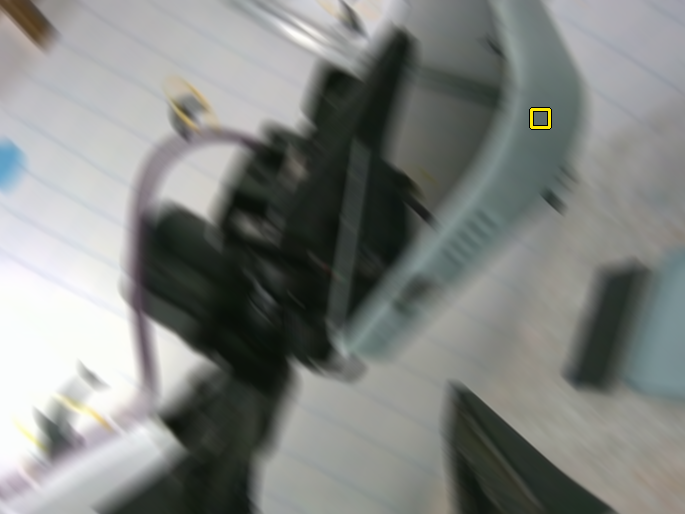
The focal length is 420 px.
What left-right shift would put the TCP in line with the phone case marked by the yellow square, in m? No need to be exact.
The lateral offset of the phone case marked by the yellow square from the gripper fingertips is 0.02 m to the right.
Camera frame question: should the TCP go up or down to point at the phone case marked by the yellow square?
Going by the hand-eye camera, the hand must shift toward the phone case marked by the yellow square up.
